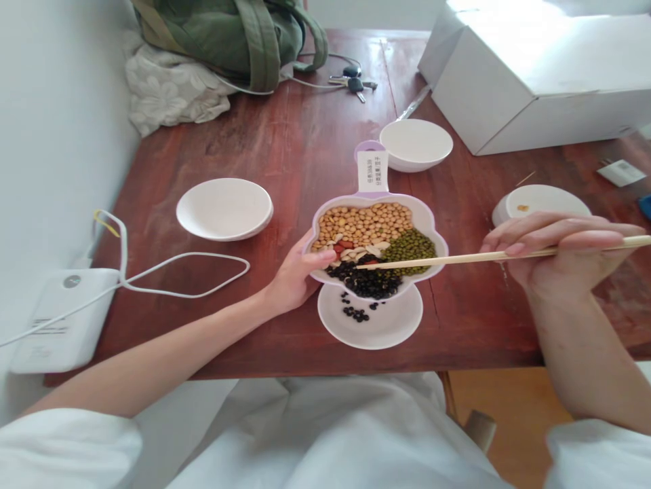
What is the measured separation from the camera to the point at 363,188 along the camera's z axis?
20.3 centimetres

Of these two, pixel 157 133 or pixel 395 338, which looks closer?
pixel 395 338

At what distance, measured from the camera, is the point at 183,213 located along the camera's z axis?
0.910 ft

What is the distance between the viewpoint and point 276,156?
1.267 ft

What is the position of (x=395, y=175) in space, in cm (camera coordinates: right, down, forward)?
(12.5, -16.2, 37.2)

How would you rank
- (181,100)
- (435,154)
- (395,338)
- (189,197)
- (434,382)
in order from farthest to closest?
(434,382) → (181,100) → (435,154) → (189,197) → (395,338)

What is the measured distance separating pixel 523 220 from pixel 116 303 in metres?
0.485

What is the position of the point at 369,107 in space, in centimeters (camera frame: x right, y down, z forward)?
(9.0, -37.2, 42.8)

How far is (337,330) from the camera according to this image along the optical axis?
0.243 metres

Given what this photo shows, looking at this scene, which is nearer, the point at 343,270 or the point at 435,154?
the point at 343,270

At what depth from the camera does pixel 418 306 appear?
24.2 centimetres

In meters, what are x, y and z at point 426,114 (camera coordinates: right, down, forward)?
(0.207, -0.350, 0.420)

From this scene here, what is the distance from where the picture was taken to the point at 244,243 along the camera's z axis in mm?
330

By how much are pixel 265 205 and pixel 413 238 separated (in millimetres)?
192

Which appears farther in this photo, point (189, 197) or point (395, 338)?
point (189, 197)

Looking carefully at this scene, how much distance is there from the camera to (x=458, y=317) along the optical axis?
28.8cm

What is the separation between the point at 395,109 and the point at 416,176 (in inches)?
8.54

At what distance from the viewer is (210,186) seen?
0.283 meters

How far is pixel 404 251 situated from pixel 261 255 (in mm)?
203

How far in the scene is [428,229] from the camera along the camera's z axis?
0.712 feet

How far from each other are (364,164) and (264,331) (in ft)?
0.959

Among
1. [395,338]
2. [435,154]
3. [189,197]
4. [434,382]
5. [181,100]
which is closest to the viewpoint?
[395,338]

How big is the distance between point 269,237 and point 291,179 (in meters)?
0.141
